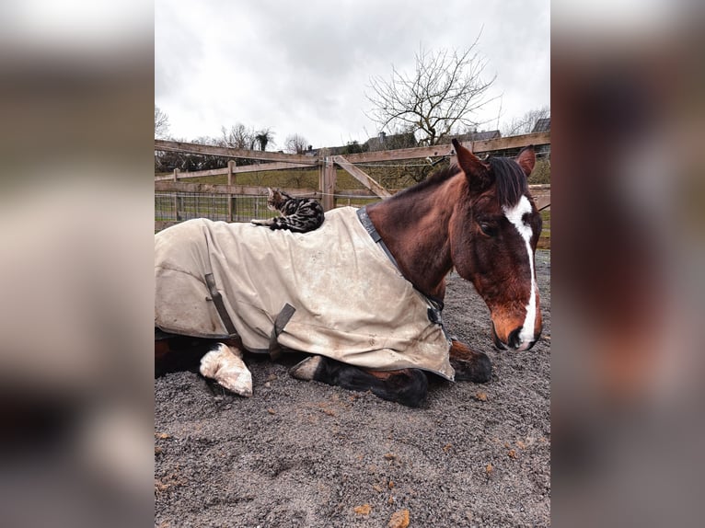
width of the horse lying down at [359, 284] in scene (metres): 0.70
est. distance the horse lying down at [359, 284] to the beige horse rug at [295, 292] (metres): 0.24
